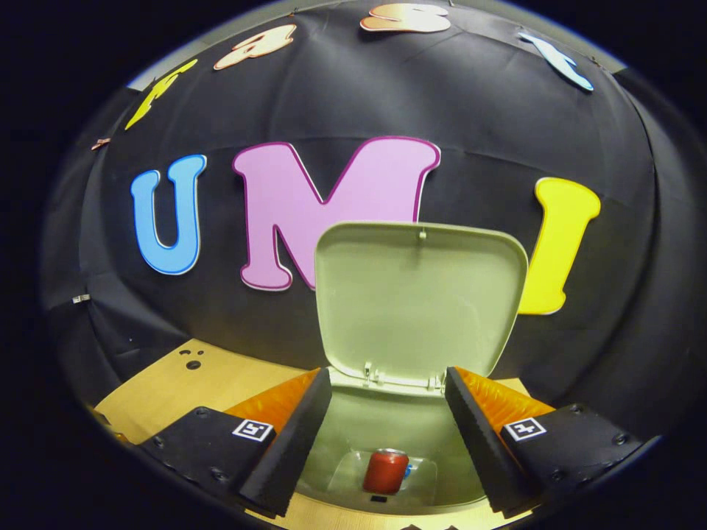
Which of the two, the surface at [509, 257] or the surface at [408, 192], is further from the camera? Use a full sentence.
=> Comparing how far the surface at [509, 257] and the surface at [408, 192] are from the camera, the farther is the surface at [408, 192].
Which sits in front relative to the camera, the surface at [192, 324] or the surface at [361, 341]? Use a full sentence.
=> Between the surface at [192, 324] and the surface at [361, 341], the one more in the foreground is the surface at [361, 341].
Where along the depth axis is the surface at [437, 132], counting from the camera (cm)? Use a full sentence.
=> Along the camera's viewing axis, the surface at [437, 132] is 28.0 cm out.
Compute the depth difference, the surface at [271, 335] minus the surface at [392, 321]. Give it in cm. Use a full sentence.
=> In this image, the surface at [271, 335] is behind the surface at [392, 321] by roughly 32.3 cm.
